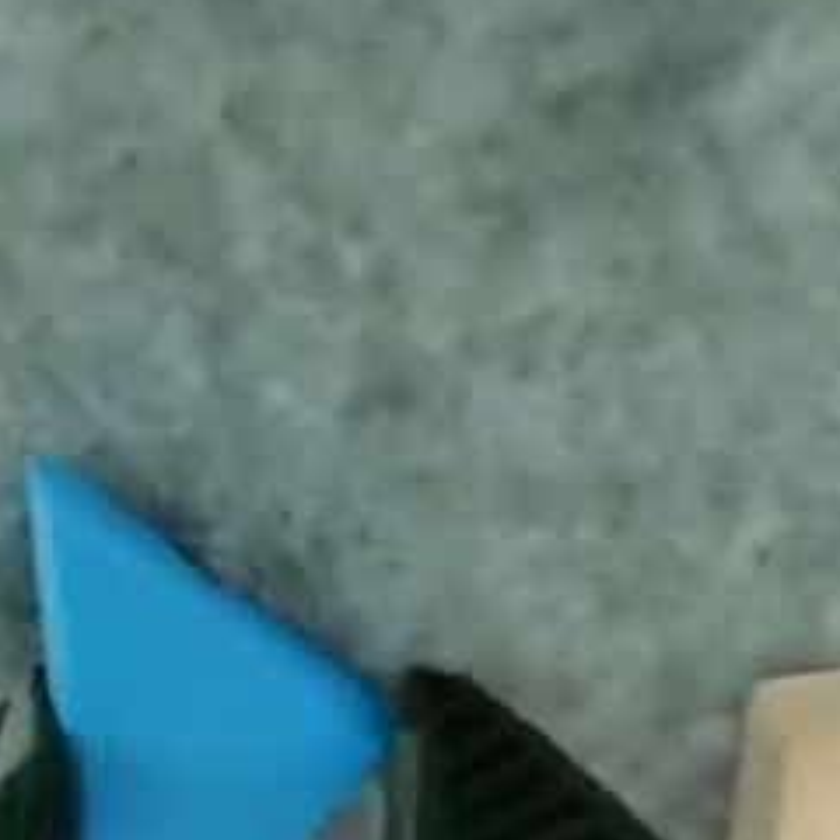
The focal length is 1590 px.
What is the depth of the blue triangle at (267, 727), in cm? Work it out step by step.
Actual size ≈ 2.2 cm
Edges: (70, 751), (382, 714)
Apparent size = sqrt((382 - 70)^2 + (751 - 714)^2) = 314 px
Distance = focal length * actual size / apparent size = 1590 * 2.2 / 314 = 11.1 cm
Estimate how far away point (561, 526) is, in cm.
11.3
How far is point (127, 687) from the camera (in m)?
0.107
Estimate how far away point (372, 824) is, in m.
0.113
